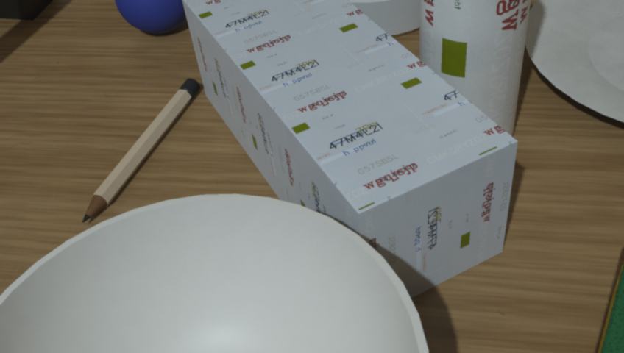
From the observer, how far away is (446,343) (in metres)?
0.308

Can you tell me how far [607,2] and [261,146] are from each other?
26.9cm

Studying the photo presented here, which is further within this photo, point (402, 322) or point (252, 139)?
point (252, 139)

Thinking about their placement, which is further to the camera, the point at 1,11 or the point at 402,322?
the point at 1,11

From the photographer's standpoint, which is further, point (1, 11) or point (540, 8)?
point (1, 11)

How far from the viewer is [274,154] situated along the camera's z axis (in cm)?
35.4

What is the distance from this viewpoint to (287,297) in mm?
301

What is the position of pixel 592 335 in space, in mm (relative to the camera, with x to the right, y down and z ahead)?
(121, 69, 304)

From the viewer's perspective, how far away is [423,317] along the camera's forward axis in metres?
0.319

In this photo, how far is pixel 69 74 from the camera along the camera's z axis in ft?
1.613

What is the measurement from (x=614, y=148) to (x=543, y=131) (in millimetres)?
39

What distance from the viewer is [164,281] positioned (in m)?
0.304

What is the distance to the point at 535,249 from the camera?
0.341 meters

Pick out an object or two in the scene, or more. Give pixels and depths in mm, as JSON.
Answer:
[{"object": "pencil", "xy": [141, 148], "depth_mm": 411}, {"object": "box", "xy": [358, 131], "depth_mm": 305}]

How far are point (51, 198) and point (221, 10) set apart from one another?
14.4 cm

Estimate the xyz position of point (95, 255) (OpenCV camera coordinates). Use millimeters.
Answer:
(-89, 32, 288)

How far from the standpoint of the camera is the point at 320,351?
0.959 ft

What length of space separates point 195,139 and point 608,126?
241mm
